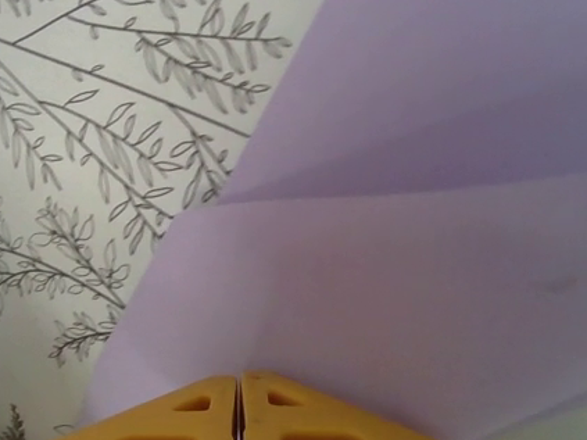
Straight-line distance, the surface at (24, 368) to the surface at (128, 64): 7.9 cm.
Straight-line distance, the surface at (42, 142) to the surface at (328, 238): 6.6 cm.
Straight-line distance, the surface at (423, 4) to the surface at (479, 7): 0.8 cm.
The camera sees the surface at (42, 142) at a depth of 11.2 cm.
The surface at (128, 64) sits 10.1 cm from the camera.
The camera is separated from the surface at (136, 229) by 10.7 cm.
The surface at (24, 368) is at a depth of 12.8 cm.
The surface at (423, 4) is at a depth of 8.1 cm.
